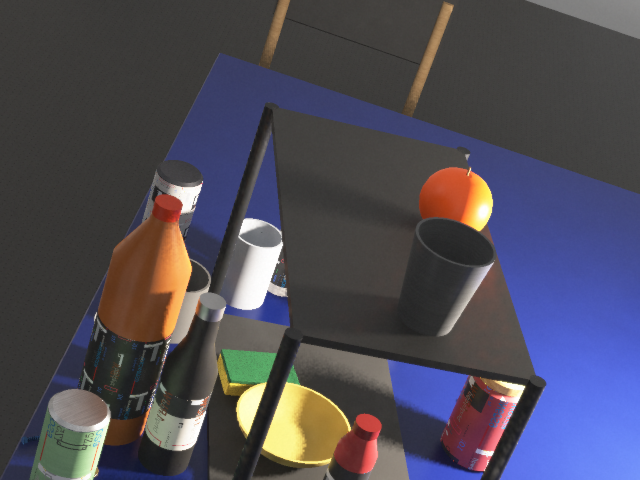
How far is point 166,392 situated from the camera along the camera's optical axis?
1525 millimetres

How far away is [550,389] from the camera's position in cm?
195.7

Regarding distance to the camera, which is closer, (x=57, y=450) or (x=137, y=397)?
(x=57, y=450)

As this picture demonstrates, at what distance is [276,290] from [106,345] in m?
0.46

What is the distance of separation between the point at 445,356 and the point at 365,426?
21.0 centimetres

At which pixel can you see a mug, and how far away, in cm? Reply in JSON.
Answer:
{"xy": [252, 264], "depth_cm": 185.7}

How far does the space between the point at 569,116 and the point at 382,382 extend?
3.42 meters

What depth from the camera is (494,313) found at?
144.7cm

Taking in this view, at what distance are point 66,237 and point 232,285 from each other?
5.595ft

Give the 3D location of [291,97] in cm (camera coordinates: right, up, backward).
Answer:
(-5.1, 25.6, -248.4)

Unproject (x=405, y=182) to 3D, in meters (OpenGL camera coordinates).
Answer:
(0.101, 0.068, -1.630)

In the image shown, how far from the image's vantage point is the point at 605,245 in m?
2.37

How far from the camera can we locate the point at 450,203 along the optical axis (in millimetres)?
1503

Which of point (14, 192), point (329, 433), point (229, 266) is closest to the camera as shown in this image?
point (329, 433)

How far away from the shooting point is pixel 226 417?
5.523ft

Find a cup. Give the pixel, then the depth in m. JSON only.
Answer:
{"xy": [439, 278], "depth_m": 1.330}

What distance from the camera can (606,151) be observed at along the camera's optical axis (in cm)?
493.0

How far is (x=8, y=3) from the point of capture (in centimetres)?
450.0

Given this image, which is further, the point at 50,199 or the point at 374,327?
the point at 50,199
